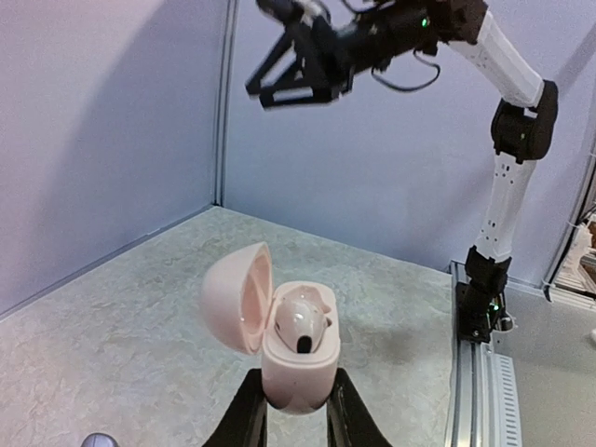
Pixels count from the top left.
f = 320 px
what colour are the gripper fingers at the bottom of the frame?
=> They're black.
Pick the farther one: point (245, 285) or point (186, 90).
=> point (186, 90)
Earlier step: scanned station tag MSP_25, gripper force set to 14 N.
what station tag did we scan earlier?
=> The station tag was MSP_25.
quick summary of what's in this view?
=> A small rounded case with its lid open is at the gripper fingers above a pale tabletop, with plain panels and another robot arm behind.
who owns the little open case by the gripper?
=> Can't tell who owns it from a photo.
Which of these two is further from the camera: the pink charging case @ (300, 363), point (456, 425)?
=> point (456, 425)
